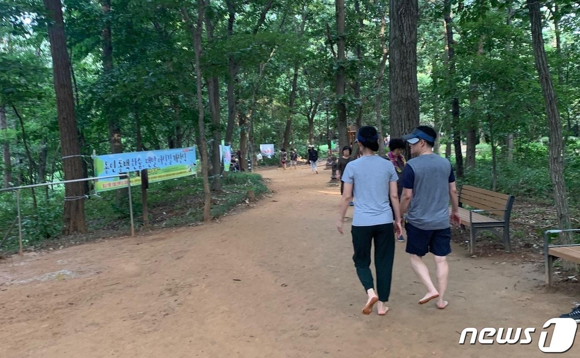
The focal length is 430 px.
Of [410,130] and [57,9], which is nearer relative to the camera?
[410,130]

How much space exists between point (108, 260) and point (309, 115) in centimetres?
2825

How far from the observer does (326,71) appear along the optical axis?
17.4 m

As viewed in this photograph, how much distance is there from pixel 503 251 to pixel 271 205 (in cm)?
750

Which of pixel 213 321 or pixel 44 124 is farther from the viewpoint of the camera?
pixel 44 124

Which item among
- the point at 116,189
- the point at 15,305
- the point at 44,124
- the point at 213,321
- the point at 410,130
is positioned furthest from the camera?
the point at 44,124

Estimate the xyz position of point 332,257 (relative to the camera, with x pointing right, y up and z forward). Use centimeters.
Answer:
(68, -128, 699)

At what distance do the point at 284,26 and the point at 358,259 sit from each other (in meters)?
24.1

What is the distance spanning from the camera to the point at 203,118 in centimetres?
1102

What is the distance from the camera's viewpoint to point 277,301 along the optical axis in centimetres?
515

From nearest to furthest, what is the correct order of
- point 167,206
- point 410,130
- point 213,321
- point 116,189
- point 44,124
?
point 213,321, point 410,130, point 116,189, point 167,206, point 44,124

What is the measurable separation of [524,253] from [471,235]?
31.1 inches

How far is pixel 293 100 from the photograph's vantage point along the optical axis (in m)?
32.6

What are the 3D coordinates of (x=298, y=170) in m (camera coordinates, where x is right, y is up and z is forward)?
(0.60, 0.60, 30.30)

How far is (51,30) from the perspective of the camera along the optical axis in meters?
10.2

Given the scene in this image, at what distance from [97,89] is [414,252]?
10137 millimetres

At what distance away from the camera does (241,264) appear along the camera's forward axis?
271 inches

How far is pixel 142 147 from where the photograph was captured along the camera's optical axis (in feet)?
56.3

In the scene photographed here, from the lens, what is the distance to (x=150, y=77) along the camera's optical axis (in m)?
10.2

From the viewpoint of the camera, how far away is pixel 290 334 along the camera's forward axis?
4199mm

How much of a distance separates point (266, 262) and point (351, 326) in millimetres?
2913

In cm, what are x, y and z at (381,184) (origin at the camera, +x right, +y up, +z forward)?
(90, -5, 427)
